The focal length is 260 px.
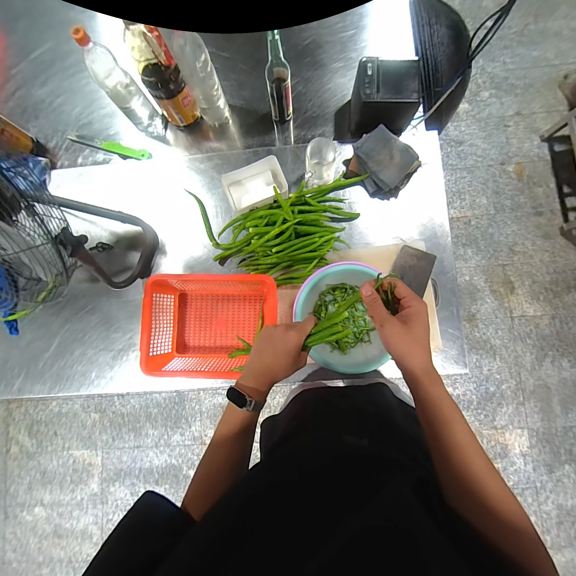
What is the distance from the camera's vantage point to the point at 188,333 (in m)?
0.755

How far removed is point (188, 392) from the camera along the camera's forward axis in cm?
152.9

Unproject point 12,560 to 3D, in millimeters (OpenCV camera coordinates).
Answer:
(-1539, 1521, 1454)

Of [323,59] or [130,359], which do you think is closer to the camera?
[130,359]

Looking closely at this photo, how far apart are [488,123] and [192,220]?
1.867 metres

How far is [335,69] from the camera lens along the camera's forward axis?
0.849 meters

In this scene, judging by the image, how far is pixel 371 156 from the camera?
2.287 feet

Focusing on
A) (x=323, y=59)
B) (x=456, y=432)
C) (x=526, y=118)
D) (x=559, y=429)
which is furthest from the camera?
(x=526, y=118)

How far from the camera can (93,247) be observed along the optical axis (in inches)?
30.83

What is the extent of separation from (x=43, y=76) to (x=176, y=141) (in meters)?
0.578

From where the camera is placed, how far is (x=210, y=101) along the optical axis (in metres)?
0.782

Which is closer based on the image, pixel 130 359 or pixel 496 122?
pixel 130 359

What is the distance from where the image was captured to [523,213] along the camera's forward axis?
4.930 feet

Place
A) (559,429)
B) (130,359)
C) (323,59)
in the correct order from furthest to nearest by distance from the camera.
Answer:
(559,429)
(323,59)
(130,359)

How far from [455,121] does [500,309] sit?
118.4 cm

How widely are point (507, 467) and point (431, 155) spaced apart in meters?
1.652

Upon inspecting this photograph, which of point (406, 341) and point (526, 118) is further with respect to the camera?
point (526, 118)

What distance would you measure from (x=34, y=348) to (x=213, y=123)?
0.897m

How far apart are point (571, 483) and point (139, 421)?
2397mm

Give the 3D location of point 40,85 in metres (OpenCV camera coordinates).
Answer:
(-0.900, -0.738, 0.949)

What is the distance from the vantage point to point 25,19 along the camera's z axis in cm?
97.9

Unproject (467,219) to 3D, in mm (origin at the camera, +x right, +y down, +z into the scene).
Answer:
(1073, -409, 1561)

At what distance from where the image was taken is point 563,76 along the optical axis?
5.029ft
